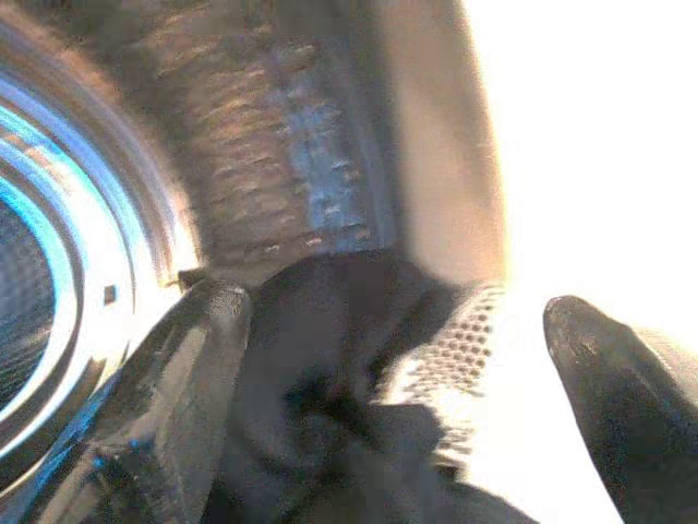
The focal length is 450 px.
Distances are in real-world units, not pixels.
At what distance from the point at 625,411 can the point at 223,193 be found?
1.619ft

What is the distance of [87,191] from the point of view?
0.512 metres

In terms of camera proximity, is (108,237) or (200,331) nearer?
(200,331)

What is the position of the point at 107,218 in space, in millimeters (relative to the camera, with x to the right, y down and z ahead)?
(-293, -50, 522)

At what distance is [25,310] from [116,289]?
8.9 cm

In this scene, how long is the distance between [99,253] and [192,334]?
1.735ft

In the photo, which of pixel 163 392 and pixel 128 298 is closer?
pixel 163 392

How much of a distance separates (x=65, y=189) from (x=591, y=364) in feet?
1.884

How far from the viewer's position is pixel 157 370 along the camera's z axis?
6.4 cm

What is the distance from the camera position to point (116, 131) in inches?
19.61

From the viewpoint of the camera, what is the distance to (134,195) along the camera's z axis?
525mm

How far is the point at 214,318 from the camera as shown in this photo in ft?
0.256

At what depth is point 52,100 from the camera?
0.472m

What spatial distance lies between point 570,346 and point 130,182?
541mm

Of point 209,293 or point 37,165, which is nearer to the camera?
point 209,293

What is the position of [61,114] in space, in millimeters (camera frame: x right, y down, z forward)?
(-320, -161, 481)

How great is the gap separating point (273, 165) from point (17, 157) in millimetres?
280

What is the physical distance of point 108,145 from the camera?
1.649 ft

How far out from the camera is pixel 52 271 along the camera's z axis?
1.646ft

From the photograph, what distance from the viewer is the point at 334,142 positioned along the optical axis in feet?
1.250

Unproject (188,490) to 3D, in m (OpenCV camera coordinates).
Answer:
(-0.026, 0.035, 0.068)

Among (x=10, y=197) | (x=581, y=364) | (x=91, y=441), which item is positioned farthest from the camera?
(x=10, y=197)

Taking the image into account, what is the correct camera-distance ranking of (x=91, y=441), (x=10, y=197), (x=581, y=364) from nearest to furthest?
(x=91, y=441), (x=581, y=364), (x=10, y=197)
